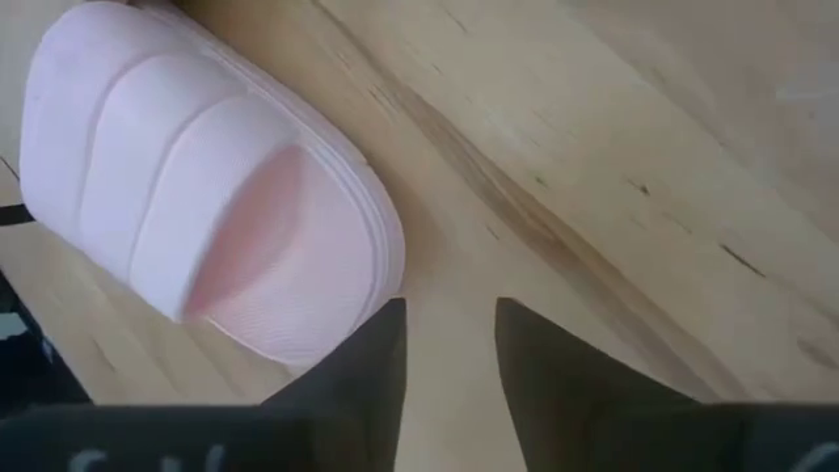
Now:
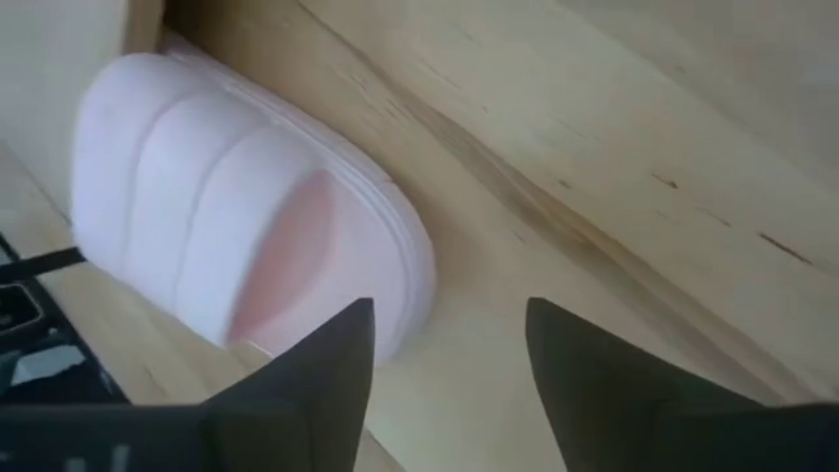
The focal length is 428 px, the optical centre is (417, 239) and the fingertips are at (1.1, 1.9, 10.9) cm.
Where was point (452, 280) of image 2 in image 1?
[417, 266]
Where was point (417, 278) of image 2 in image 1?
[385, 262]
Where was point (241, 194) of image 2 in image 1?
[209, 161]
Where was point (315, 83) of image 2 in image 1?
[299, 57]
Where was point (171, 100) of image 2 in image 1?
[140, 55]
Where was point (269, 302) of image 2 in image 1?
[230, 277]
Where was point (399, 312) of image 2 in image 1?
[366, 294]
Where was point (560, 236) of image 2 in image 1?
[531, 232]
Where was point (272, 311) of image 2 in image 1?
[232, 287]
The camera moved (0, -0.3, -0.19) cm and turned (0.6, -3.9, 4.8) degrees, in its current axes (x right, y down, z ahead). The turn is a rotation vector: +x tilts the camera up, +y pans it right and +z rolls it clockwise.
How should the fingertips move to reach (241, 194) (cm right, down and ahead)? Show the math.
Same point in image 1: (209, 161)
Lens distortion: small
Corrected for the turn = (209, 161) rotated by (-0.6, 3.9, -4.8) degrees = (239, 184)
Parallax in y = 184 - 194 = -10 px
Pixels from centre = 184 - 239 = -55 px
Depth = (focal length * move down - pixels from centre * move ahead) / parallax = (428 * (-0.3) - (-55) * (-0.19)) / (-10) = (-128.4 - 10.45) / (-10) = -138.85 / (-10) = 13.9 cm
Right of the camera = (x - centre x) * depth / focal length = (241 - 417) * 13.9 / 428 = -5.7 cm
Down from the camera = (y - centre y) * depth / focal length = (194 - 239) * 13.9 / 428 = -1.5 cm
Offset = (right, down, depth) - fingertips = (-5.7, -1.5, 13.9) - (1.1, 1.9, 10.9) = (-6.8, -3.4, 3.0) cm
Between the fingers? no
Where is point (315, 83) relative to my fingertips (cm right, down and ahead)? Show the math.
Same point in image 1: (299, 57)
Lens distortion: small
Corrected for the turn = (299, 57) rotated by (-0.6, 3.9, -4.8) degrees = (316, 74)
Parallax in y = 74 - 83 = -9 px, too small to triangulate
Estimated depth ≈ 16.5 cm
Right of the camera = (x - centre x) * depth / focal length = (315 - 417) * 16.5 / 428 = -3.9 cm
Down from the camera = (y - centre y) * depth / focal length = (83 - 239) * 16.5 / 428 = -6.0 cm
Offset = (right, down, depth) - fingertips = (-3.9, -6.0, 16.5) - (1.1, 1.9, 10.9) = (-5.0, -7.9, 5.6) cm
Between the fingers? no
